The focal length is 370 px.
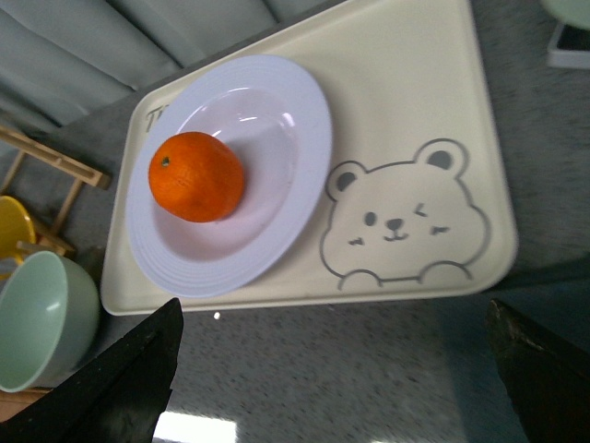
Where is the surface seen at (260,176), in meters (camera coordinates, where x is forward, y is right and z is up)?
(0.336, -0.032, 0.045)

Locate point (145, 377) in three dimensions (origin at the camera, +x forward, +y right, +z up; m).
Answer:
(0.080, -0.033, -0.033)

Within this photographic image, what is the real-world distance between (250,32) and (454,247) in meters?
0.32

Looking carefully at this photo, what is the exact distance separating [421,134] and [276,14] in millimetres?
230

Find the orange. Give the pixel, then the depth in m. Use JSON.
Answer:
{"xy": [196, 176], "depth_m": 0.287}

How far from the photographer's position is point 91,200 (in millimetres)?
482

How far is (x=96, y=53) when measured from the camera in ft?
1.35

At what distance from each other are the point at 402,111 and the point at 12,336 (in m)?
0.46

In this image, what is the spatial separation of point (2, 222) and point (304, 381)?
41.9 centimetres

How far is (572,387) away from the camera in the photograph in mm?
72

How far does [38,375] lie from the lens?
33.1cm

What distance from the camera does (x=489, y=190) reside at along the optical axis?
0.23 m

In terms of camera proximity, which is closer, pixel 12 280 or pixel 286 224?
pixel 286 224

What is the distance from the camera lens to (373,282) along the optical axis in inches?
9.97

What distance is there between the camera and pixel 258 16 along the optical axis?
15.08 inches

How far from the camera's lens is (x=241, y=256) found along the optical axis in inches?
11.37

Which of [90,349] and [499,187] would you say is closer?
[499,187]

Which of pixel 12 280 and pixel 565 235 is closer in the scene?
pixel 565 235

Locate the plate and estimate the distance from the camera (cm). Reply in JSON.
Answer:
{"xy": [295, 137], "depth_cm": 30.3}
